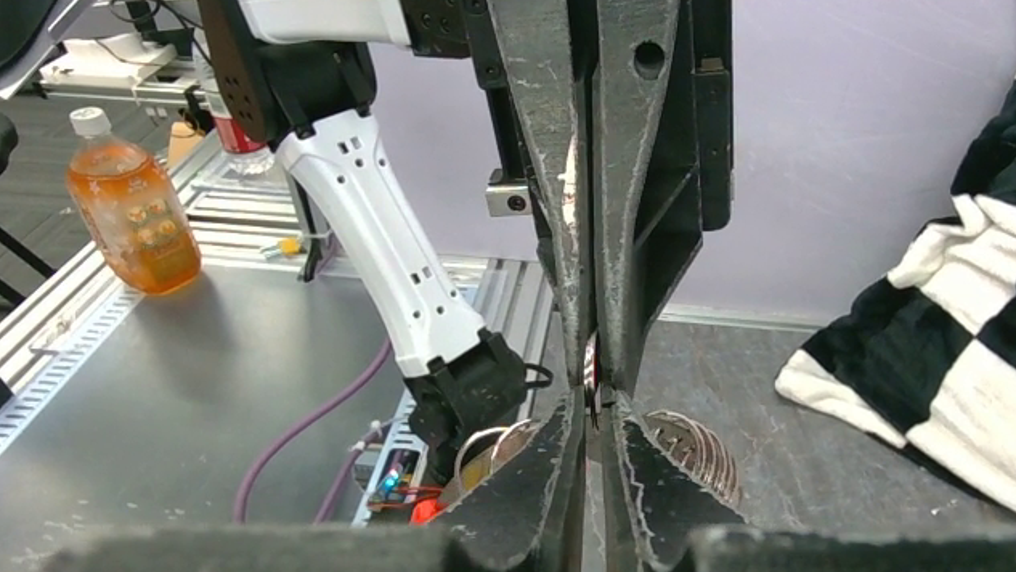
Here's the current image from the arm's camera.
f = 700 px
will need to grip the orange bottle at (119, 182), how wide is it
~92 mm

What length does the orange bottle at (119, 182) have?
~203 mm

